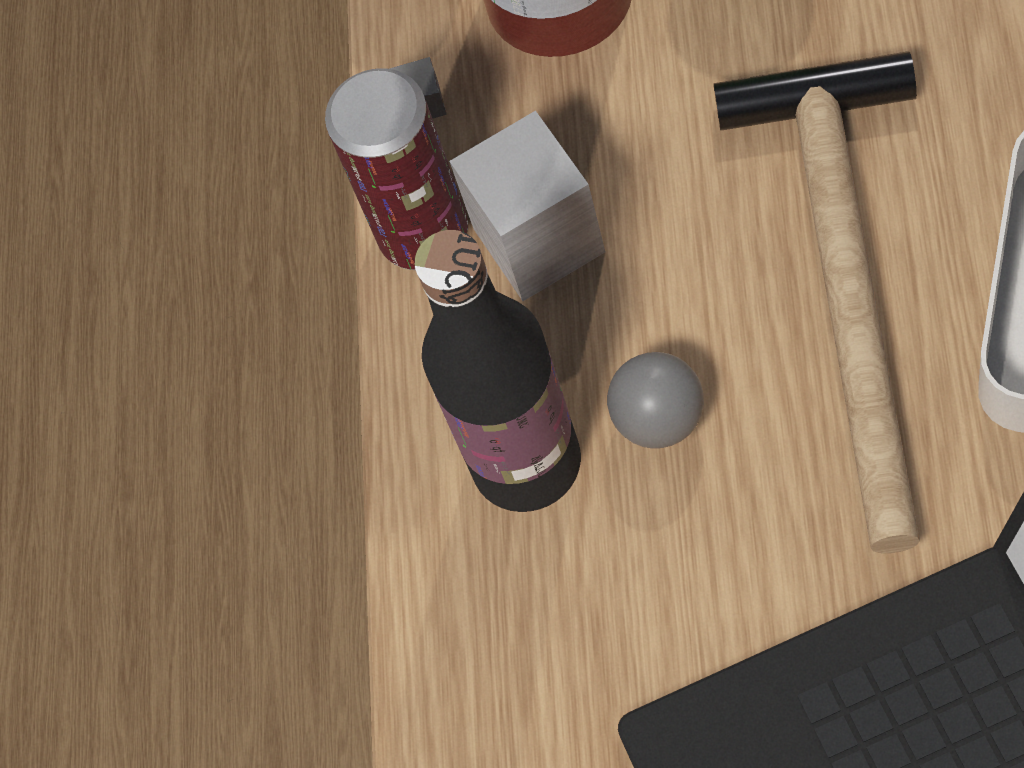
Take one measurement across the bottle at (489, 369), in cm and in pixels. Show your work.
True size ≈ 5.8 cm
Edge pixels: (432, 389), (548, 350)
Size in the image = √((548 - 432)² + (389 - 350)²) = 122 px
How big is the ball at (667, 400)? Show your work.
True size ≈ 5.0 cm
Edge pixels: (607, 400), (703, 400)
Size in the image = 703 - 607 = 96 px
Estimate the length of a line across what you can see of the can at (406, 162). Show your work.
True size ≈ 5.1 cm
Edge pixels: (352, 186), (441, 147)
Size in the image = √((441 - 352)² + (186 - 147)²) = 97 px
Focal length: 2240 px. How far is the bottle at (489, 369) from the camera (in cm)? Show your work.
Depth = focal length × true size / size in the image = 2240 × 5.8 / 122 = 106.5 cm
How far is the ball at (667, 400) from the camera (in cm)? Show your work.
Depth = focal length × true size / size in the image = 2240 × 5.0 / 96 = 116.7 cm
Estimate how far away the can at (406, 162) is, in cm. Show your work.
Depth = focal length × true size / size in the image = 2240 × 5.1 / 97 = 117.8 cm
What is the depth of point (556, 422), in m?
1.12
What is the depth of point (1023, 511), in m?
1.08
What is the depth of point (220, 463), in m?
2.12
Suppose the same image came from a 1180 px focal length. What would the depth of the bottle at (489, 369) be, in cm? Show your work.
Depth = focal length × true size / size in the image = 1180 × 5.8 / 122 = 56.1 cm
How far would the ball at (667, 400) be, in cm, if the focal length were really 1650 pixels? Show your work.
Depth = focal length × true size / size in the image = 1650 × 5.0 / 96 = 85.9 cm
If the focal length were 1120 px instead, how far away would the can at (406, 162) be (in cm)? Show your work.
Depth = focal length × true size / size in the image = 1120 × 5.1 / 97 = 58.9 cm
